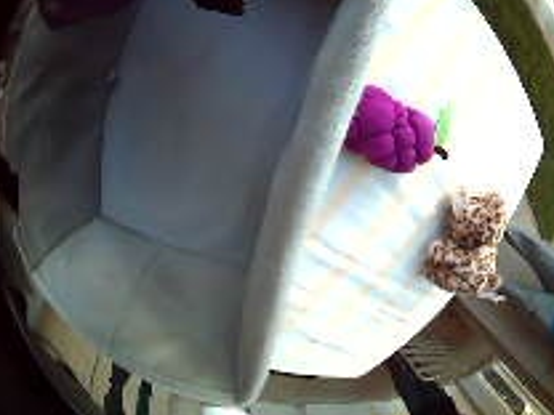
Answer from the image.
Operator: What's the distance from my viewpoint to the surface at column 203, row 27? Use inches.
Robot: 5.6 inches
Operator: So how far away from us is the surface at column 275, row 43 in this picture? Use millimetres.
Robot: 144 millimetres
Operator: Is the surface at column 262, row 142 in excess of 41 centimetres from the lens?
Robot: no
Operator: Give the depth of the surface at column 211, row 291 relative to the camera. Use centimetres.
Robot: 23.7 centimetres
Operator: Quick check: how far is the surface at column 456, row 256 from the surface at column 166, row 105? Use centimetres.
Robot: 37.2 centimetres
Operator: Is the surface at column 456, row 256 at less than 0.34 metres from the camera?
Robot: yes
